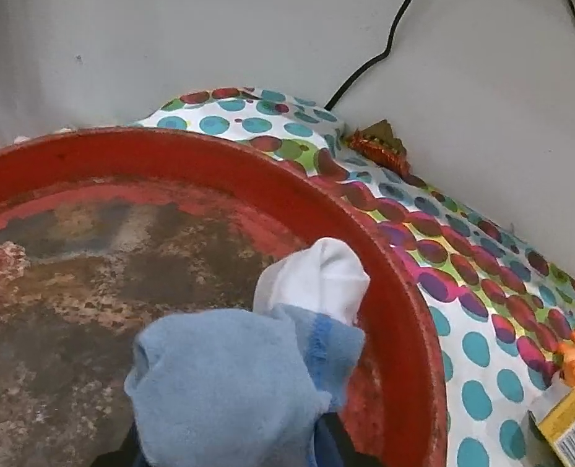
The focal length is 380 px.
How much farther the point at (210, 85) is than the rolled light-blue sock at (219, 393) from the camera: 36 cm.
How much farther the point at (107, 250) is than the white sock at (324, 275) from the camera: 5 cm.
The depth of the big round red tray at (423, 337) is 16 cm.
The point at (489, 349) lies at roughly 22 cm from the camera.
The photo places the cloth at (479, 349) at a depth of 21 cm.
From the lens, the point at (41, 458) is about 11 cm away.
